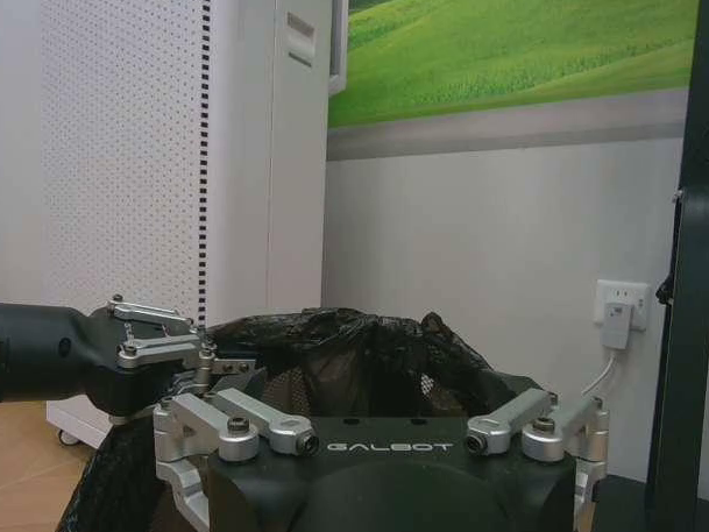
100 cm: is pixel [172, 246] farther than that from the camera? No.
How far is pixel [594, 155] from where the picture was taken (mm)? Somewhere near 857 mm.
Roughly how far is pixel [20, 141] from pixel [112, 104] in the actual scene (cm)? About 49.0 cm, straight-line.
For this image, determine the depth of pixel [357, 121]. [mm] It's 1149 mm away.
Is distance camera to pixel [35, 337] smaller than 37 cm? Yes.
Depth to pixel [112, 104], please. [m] 0.801 m from the camera.
